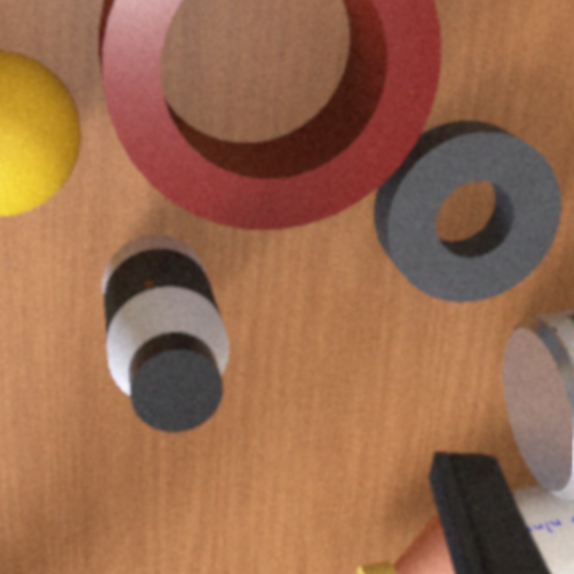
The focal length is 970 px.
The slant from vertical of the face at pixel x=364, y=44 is 0 deg.
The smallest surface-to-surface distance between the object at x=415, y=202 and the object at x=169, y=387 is 71 mm.
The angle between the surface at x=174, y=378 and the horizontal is 0 deg.
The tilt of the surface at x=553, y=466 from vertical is 0 deg.
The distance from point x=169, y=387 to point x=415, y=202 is 128 mm.
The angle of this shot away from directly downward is 27 deg.
